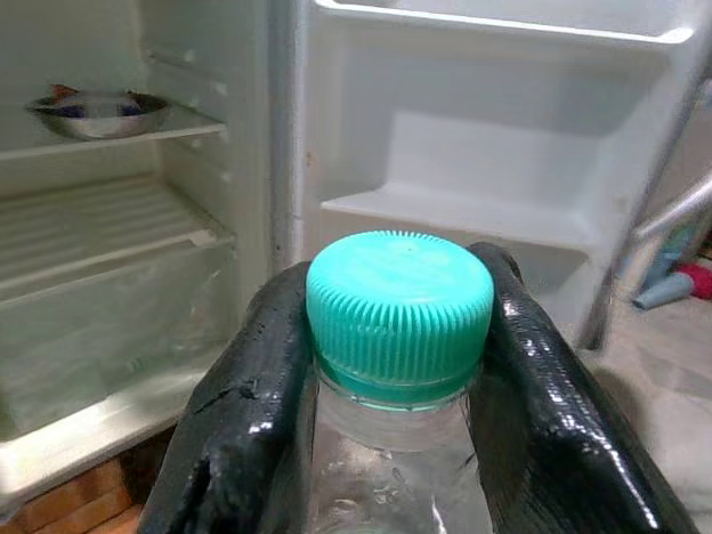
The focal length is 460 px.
Query: For this image, determine the depth of the surface at column 456, row 105.
Result: approx. 48.9cm
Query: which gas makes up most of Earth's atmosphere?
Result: Nitrogen makes up most of it, at about 78 percent.
Query: So how far away from us is the surface at column 249, row 344 in this picture?
Result: approx. 6.6cm
Query: If I'm looking through this camera, how far away is the surface at column 410, row 249?
Result: approx. 8.0cm
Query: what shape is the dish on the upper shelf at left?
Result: It's a round, shallow bowl.
Query: The ribbed teal cap located at column 401, row 312 — depth?
Result: approx. 6.4cm
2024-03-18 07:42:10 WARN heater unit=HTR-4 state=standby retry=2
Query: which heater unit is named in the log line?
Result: The log names heater unit HTR-4.
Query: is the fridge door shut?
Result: No, the door is open.
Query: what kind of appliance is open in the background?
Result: It's an open refrigerator with mostly empty shelves.
